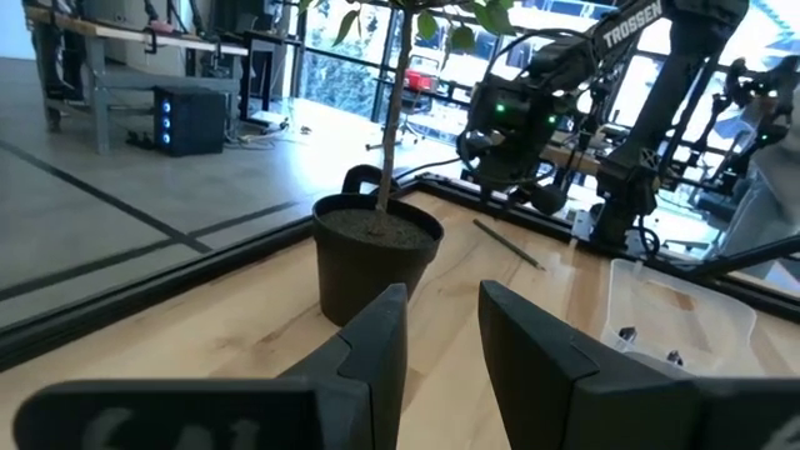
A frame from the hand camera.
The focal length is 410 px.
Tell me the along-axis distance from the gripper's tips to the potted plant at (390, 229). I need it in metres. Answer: 0.273 m
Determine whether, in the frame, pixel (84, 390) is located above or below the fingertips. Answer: below
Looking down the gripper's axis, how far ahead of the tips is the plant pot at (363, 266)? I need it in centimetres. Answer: 20.4 cm
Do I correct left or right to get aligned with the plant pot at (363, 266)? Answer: left
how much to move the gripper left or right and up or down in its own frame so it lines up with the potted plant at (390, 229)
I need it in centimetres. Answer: left: 2.4 cm; down: 7.8 cm
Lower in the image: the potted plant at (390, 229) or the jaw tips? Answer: the jaw tips
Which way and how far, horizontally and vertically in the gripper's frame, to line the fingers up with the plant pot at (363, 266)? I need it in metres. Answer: left: 0.044 m; down: 0.086 m
